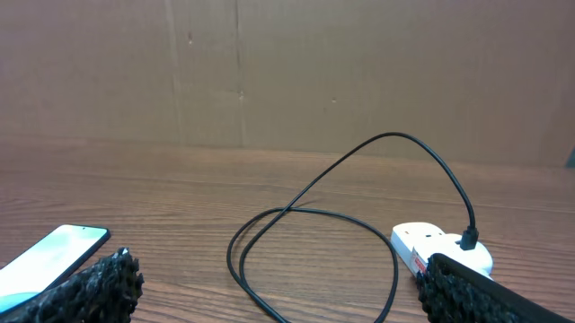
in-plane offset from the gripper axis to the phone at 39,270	27.2 centimeters left, 17.1 centimeters down
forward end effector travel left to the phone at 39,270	16.5 centimeters
